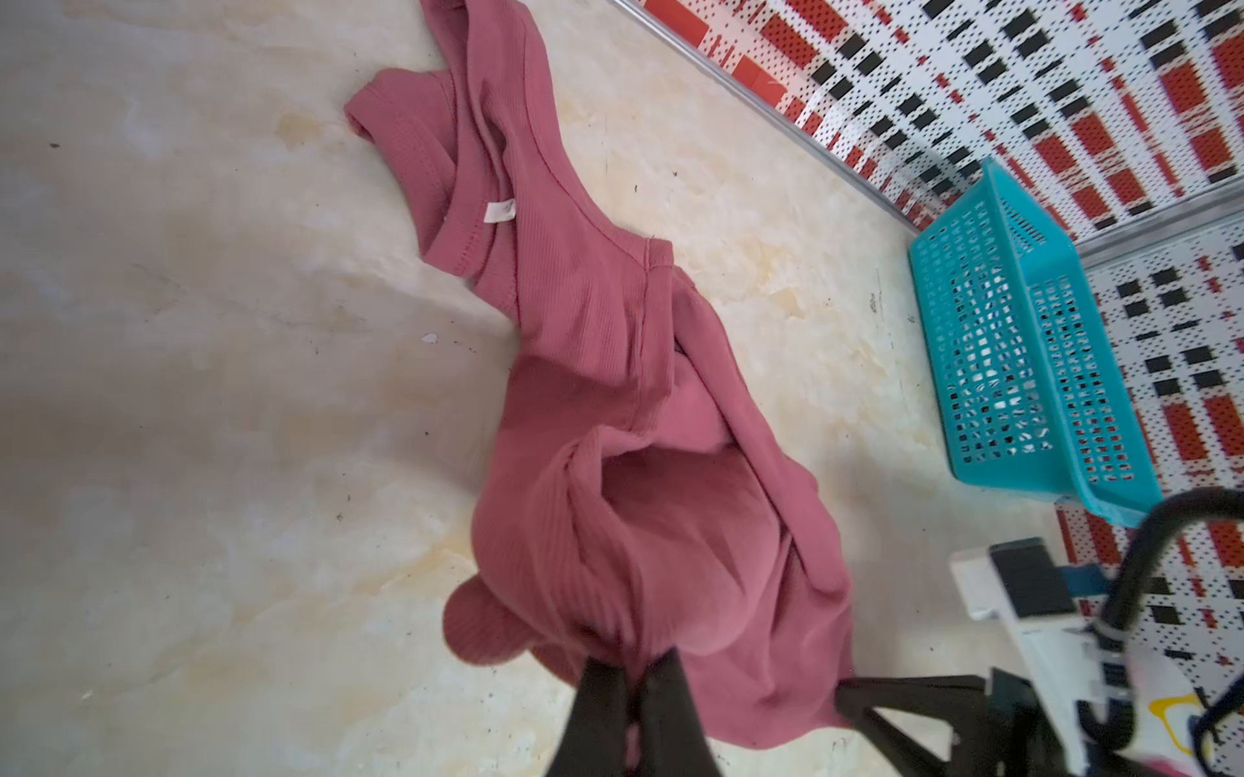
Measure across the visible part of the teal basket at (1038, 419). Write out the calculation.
True size ≈ 30.5 cm
Edges: (958, 201), (1064, 498)
Apparent size = sqrt((1064 - 958)^2 + (498 - 201)^2) = 315 px
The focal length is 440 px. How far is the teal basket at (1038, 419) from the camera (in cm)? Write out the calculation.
Distance = focal length * true size / apparent size = 440 * 30.5 / 315 = 42.6 cm
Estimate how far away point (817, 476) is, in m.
0.344
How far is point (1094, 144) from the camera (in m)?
0.512
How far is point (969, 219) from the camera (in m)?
0.475
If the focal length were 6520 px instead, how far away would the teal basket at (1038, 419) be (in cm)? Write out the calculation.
Distance = focal length * true size / apparent size = 6520 * 30.5 / 315 = 631.3 cm
